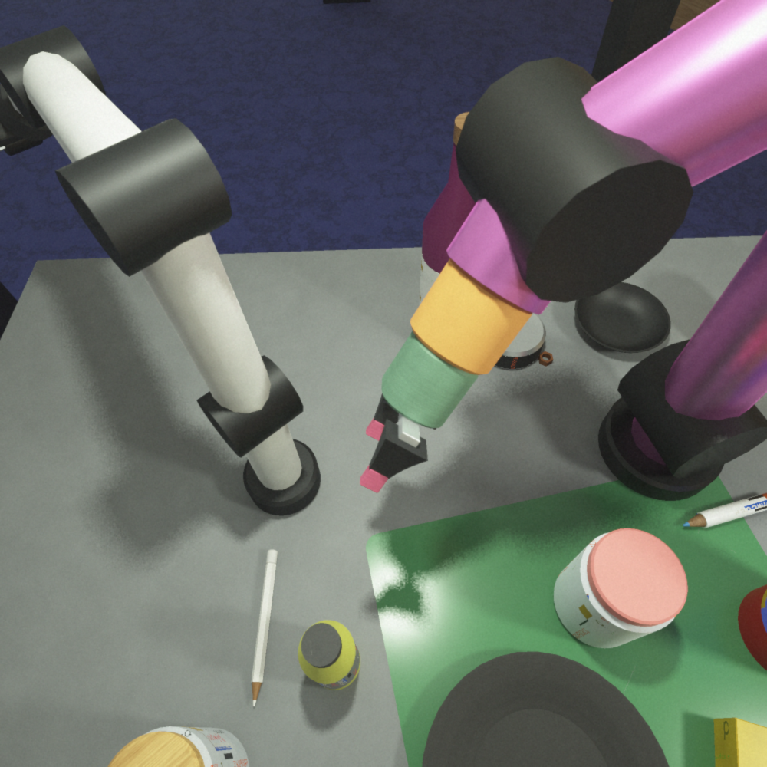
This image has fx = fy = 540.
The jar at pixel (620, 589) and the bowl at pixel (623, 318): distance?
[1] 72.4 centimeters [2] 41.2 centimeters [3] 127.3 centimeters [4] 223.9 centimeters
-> [2]
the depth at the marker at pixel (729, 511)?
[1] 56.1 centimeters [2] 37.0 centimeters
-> [1]
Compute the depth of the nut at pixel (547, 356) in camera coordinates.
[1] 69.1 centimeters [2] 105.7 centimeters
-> [1]
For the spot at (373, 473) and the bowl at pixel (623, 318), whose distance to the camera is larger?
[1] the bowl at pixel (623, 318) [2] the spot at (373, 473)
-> [1]
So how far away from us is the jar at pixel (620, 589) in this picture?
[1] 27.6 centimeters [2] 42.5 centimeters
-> [2]
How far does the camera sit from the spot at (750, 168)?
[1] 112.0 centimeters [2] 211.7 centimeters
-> [2]
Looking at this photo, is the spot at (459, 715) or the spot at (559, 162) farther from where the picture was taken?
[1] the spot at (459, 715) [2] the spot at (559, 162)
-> [1]
